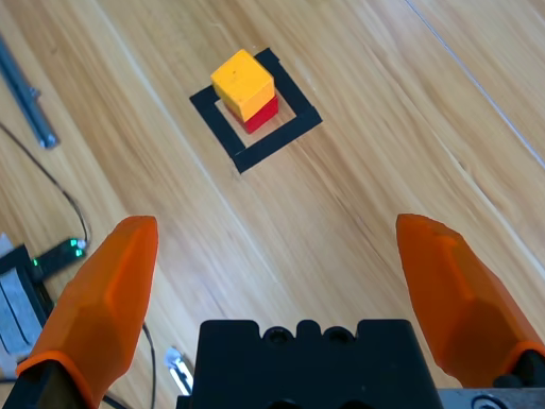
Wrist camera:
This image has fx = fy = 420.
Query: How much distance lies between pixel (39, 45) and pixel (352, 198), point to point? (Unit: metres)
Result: around 0.387 m
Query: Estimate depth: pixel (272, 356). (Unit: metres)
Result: around 0.076 m
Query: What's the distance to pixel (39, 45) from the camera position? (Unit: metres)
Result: around 0.461 m
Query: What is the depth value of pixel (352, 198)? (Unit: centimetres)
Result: around 42.1 cm
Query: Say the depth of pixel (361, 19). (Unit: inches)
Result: around 17.8 in
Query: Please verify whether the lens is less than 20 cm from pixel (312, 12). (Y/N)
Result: N
